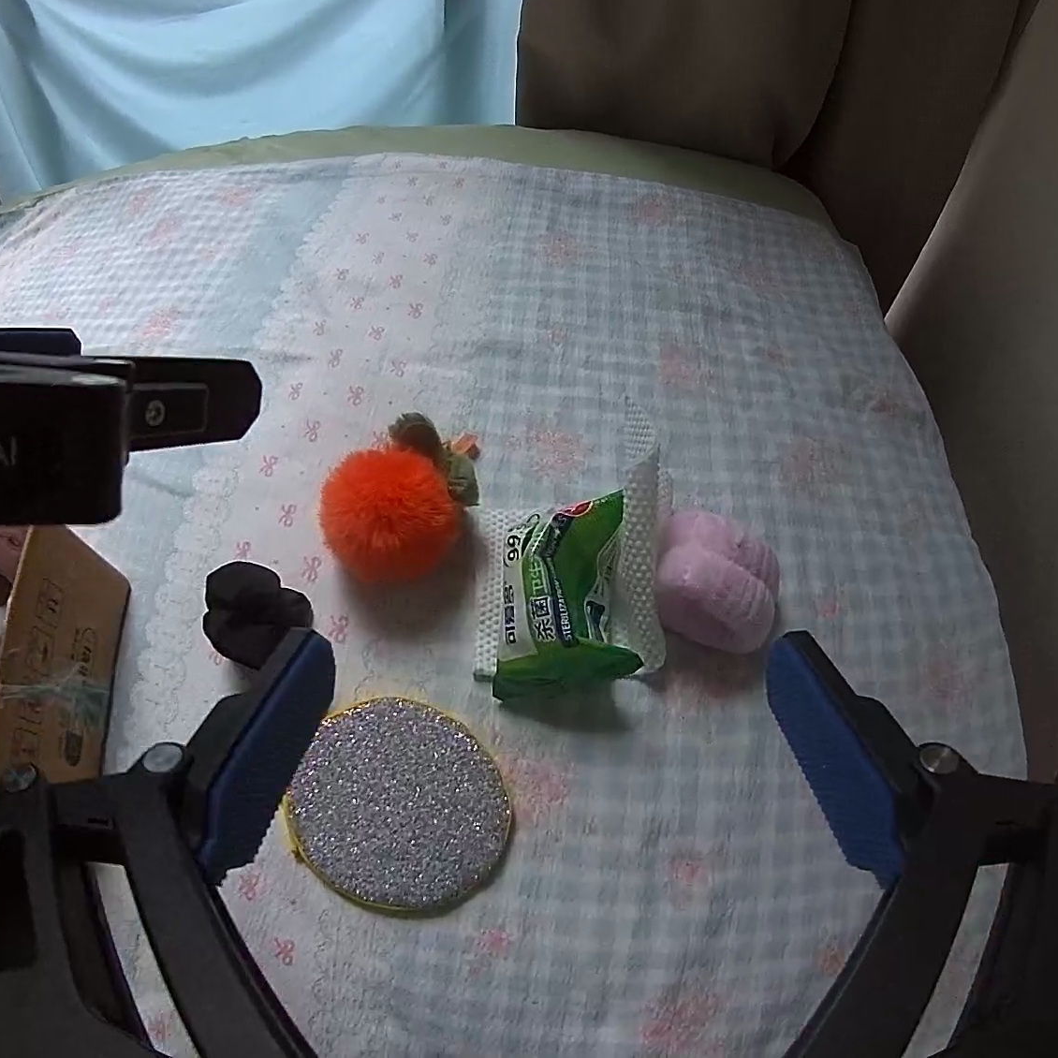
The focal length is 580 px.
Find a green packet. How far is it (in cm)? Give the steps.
Pixel: (557, 569)
Edges: (548, 512), (569, 689)
Span in the image = √((569 − 548)² + (689 − 512)²) = 178 px
True span ≈ 8.3 cm
Distance = focal length × true span / span in the image = 580 × 8.3 / 178 = 27.0 cm
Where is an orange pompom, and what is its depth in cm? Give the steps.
Pixel: (391, 519)
Edges: (381, 449), (396, 580)
Span in the image = √((396 − 381)² + (580 − 449)²) = 132 px
True span ≈ 6.7 cm
Distance = focal length × true span / span in the image = 580 × 6.7 / 132 = 29.4 cm
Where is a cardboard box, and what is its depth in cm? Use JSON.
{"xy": [68, 599], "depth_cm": 22.2}
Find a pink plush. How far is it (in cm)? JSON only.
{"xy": [713, 578], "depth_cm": 25.9}
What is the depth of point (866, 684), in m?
0.28
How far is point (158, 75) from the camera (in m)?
0.65
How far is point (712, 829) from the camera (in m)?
0.24
